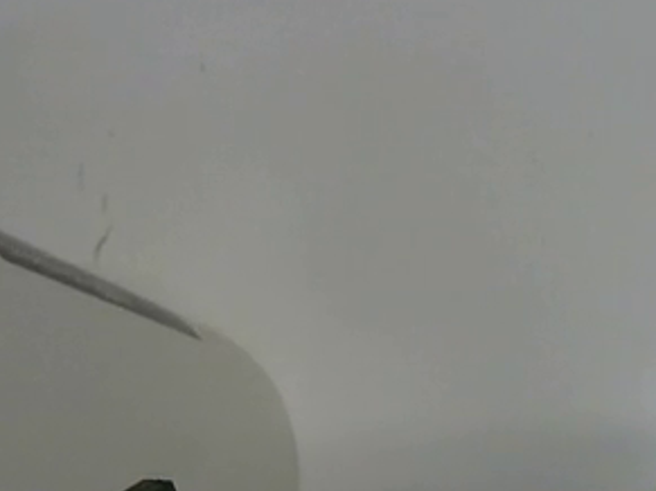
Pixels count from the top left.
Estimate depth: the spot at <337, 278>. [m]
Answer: 0.412 m
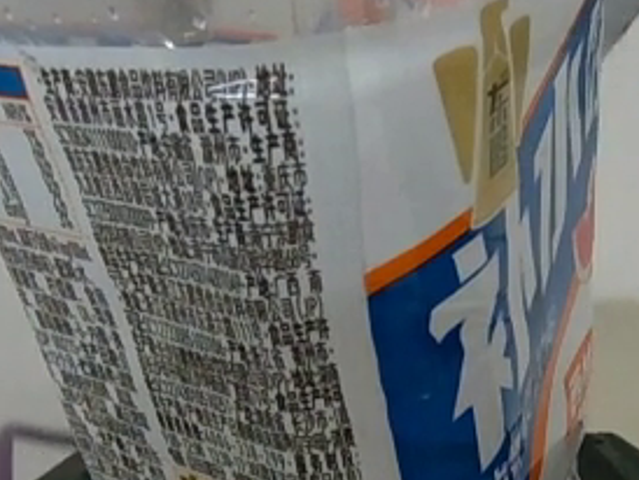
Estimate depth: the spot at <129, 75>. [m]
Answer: 0.082 m
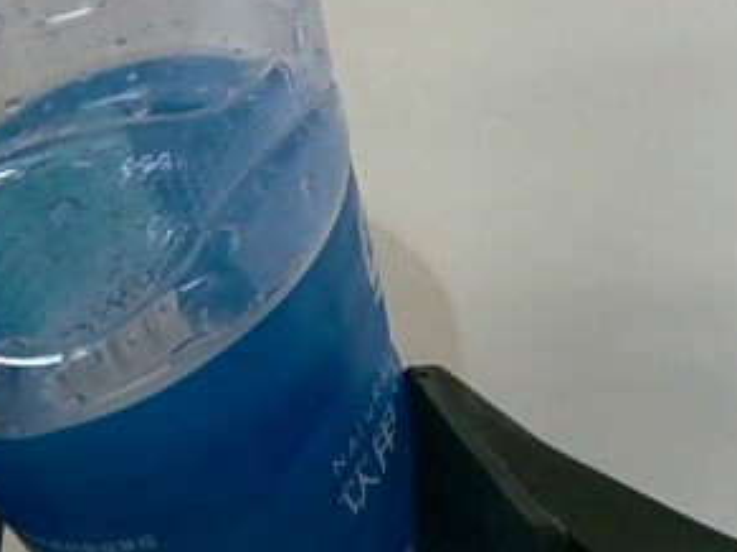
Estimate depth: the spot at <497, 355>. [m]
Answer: 0.453 m
